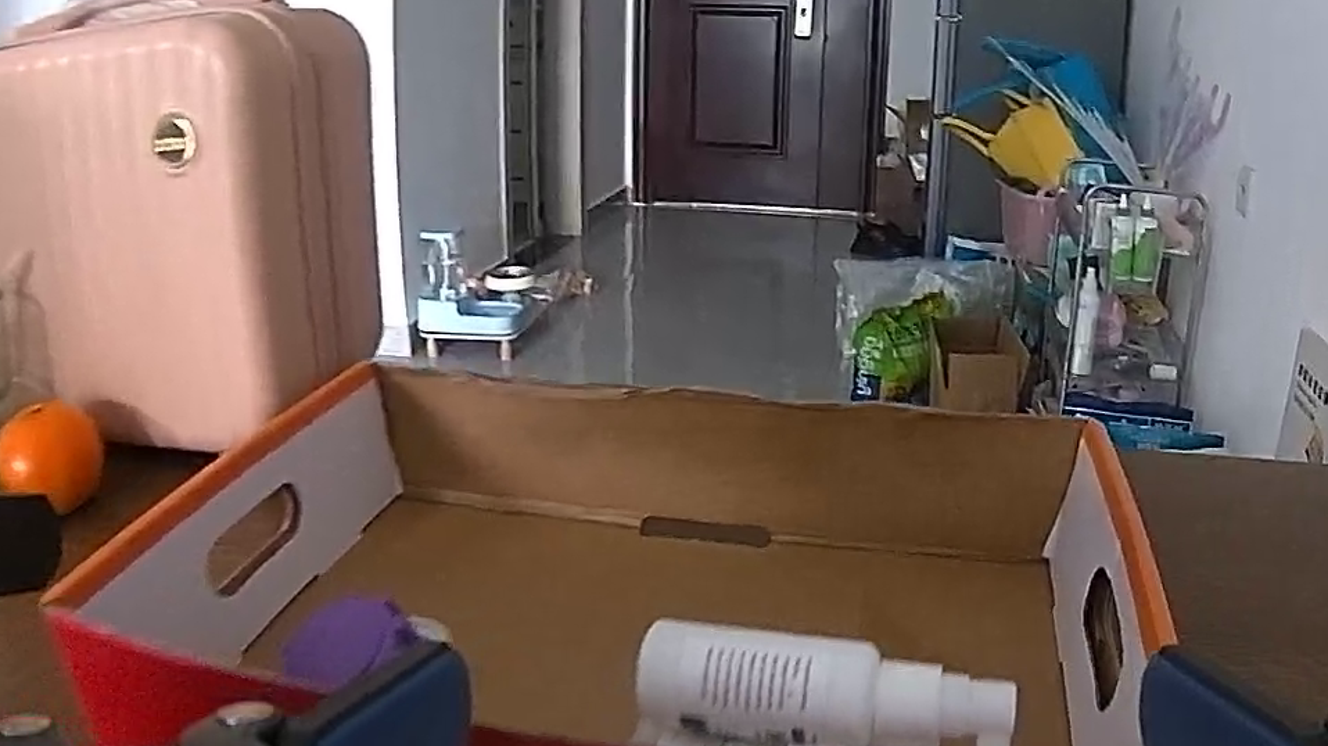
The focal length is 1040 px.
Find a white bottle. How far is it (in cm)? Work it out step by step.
Pixel: (702, 681)
Edge pixels: (638, 670), (1013, 718)
Apparent span = √((1013 - 638)² + (718 - 670)²) = 378 px
Real span ≈ 9.7 cm
Depth = focal length · real span / apparent span = 1040 · 9.7 / 378 = 26.7 cm
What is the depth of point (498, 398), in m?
0.451
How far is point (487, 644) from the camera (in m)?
0.377
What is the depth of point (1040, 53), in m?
2.499
